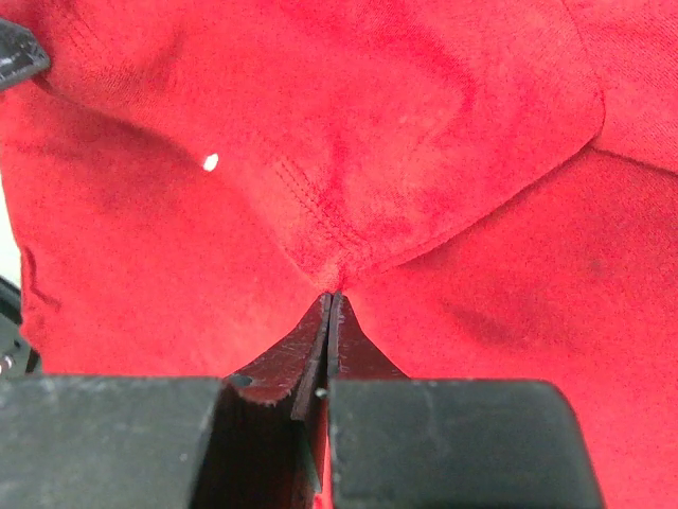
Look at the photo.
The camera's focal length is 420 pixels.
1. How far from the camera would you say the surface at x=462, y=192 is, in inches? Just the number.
6.0
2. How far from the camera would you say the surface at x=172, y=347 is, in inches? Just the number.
9.7
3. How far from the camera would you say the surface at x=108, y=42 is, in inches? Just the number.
6.4
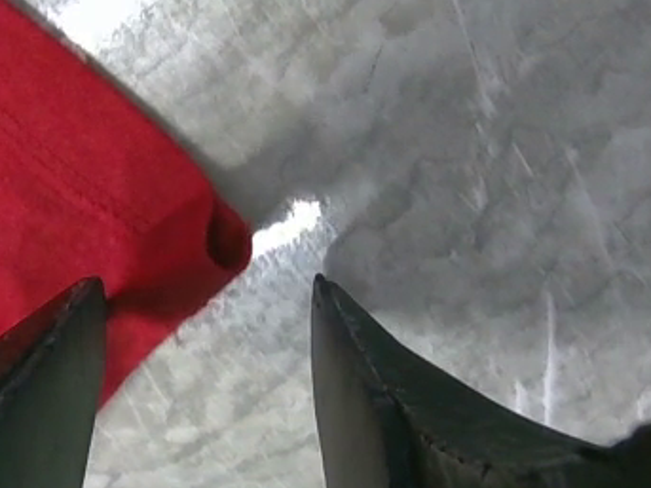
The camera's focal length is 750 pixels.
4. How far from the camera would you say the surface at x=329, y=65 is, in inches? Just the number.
5.1
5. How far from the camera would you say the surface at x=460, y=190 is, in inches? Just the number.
5.4
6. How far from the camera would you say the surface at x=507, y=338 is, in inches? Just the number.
5.9
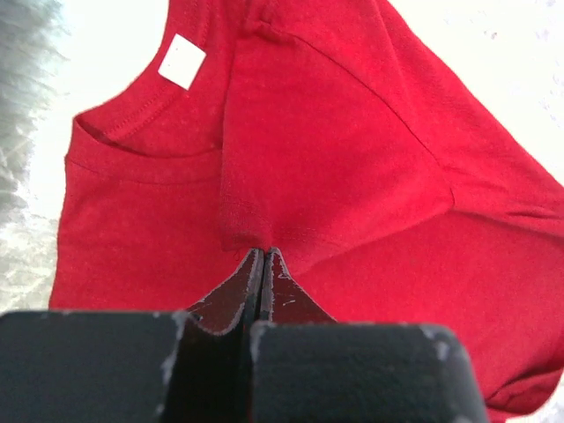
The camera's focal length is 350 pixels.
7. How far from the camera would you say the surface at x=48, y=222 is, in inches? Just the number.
8.7
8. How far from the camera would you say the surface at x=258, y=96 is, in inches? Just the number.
9.6
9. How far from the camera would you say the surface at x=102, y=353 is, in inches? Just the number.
1.2
